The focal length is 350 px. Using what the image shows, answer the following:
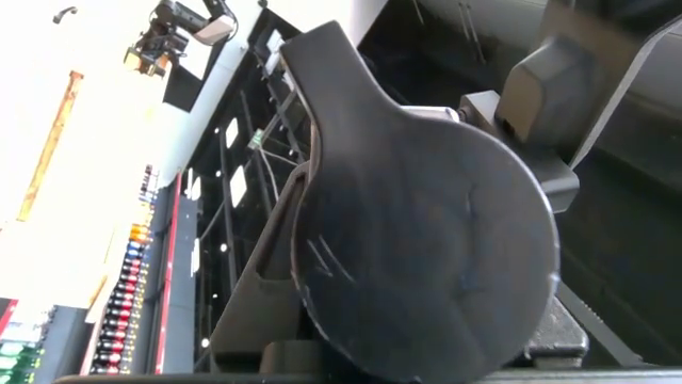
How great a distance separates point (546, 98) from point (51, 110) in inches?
27.68

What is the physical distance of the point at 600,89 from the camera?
0.559 ft

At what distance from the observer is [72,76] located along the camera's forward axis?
551mm

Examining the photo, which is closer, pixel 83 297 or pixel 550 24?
pixel 550 24

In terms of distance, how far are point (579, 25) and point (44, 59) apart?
0.685m

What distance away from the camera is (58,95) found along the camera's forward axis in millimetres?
557

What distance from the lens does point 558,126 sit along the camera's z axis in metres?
0.182

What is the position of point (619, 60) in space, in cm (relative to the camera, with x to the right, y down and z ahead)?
(13.2, -6.0, 16.0)

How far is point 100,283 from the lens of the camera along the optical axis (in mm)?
778

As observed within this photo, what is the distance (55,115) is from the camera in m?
0.571

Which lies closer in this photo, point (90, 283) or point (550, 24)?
point (550, 24)

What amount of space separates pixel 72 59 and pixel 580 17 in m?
0.668

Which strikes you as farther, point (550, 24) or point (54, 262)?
point (54, 262)

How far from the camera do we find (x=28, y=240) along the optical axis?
2.265ft

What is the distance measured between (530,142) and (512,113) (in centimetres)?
2.0

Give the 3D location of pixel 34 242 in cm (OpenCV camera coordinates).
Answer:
(-62.0, 11.0, 69.8)

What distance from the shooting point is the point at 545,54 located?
18.0 centimetres

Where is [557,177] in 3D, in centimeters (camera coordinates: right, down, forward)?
(11.2, -0.6, 17.5)

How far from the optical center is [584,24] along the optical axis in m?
0.171

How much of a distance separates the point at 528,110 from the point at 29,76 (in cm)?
68.9

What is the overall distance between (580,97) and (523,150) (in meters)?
0.036
